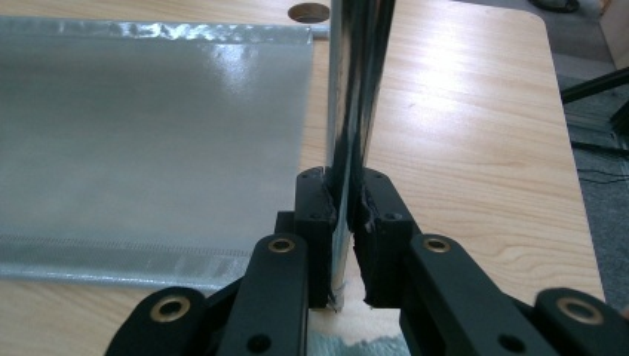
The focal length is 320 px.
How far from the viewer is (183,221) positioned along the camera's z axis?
0.648 feet

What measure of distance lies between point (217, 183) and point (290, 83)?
117mm

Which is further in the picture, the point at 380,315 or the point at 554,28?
the point at 554,28

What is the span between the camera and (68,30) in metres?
0.34

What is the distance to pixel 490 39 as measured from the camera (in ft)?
1.08

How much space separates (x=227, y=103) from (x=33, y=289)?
0.568ft

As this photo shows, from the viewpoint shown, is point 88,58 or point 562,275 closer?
point 562,275

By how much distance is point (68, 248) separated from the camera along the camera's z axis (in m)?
0.19

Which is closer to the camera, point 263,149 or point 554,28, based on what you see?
point 263,149

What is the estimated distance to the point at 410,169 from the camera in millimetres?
224

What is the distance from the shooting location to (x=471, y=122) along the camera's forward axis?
0.25 meters

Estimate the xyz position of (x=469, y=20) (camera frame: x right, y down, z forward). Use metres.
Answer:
(0.172, -0.175, 0.355)

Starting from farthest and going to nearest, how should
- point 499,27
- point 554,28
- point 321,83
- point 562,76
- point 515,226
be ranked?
1. point 554,28
2. point 562,76
3. point 499,27
4. point 321,83
5. point 515,226

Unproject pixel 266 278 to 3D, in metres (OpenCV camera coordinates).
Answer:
(-0.009, 0.019, 0.061)

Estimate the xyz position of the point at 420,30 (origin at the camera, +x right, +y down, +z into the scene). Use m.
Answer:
(0.113, -0.156, 0.341)

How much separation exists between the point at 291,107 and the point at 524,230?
0.18 meters

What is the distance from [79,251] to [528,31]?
1.455ft

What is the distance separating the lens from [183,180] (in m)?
0.22

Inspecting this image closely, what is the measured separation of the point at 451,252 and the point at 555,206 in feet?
0.61

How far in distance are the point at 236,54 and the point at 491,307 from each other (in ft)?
1.02

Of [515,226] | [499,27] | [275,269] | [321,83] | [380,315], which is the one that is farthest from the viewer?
[499,27]

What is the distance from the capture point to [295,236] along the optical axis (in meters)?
0.07

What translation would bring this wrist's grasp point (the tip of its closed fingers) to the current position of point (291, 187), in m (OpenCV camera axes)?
(-0.024, 0.000, 0.102)

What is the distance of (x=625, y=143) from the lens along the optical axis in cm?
113.0

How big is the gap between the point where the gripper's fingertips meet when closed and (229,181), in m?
0.12

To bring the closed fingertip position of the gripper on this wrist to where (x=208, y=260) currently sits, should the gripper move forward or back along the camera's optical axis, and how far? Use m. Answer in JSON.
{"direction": "forward", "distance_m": 0.070}

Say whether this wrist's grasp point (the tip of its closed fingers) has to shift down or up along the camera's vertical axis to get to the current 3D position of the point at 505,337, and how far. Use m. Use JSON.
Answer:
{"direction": "down", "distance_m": 0.018}
